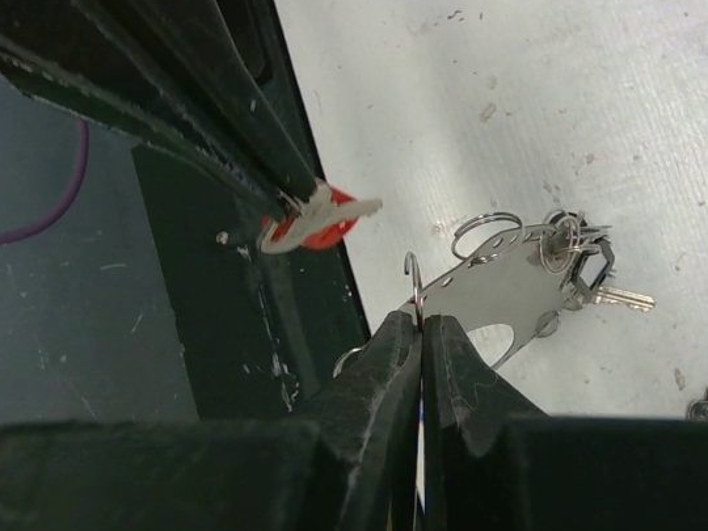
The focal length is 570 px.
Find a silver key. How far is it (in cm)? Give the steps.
Location: (609, 295)
Edges: (595, 294), (655, 304)
Span in pixels = √((655 − 595)² + (304 − 294)²) = 61 px
Actual span ≈ 3.0 cm
Depth = focal length × actual span ÷ span in pixels = 570 × 3.0 ÷ 61 = 28.0 cm
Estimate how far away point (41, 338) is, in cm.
42.8
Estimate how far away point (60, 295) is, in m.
0.422
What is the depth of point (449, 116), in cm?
32.9
